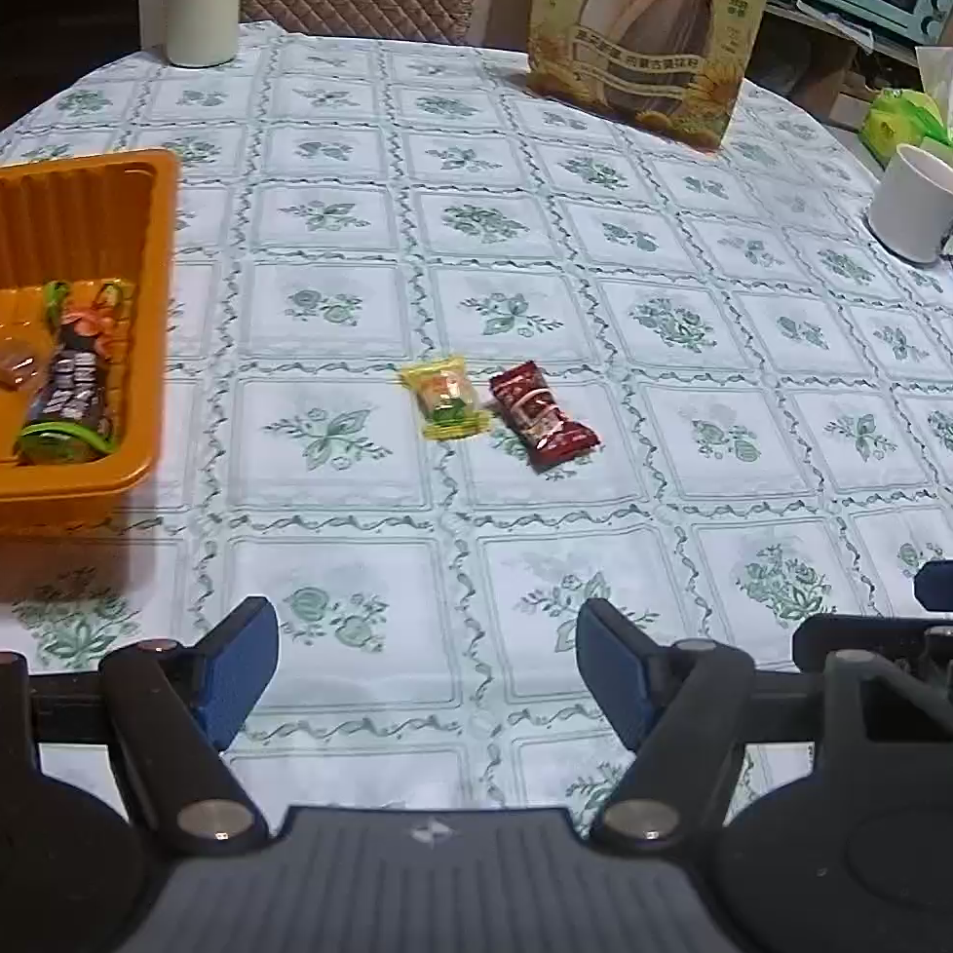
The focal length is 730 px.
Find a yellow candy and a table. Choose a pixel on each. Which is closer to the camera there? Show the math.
Yellow candy: at (445, 398), depth: about 32.9 cm
Table: at (645, 286), depth: about 42.8 cm
Comparison: 32.9 < 42.8
Closer: yellow candy
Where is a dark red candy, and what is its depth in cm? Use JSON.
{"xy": [537, 414], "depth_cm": 32.9}
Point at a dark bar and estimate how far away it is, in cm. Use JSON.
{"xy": [72, 394], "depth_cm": 29.3}
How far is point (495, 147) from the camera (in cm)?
52.1
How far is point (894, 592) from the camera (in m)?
0.30
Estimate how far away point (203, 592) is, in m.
0.26
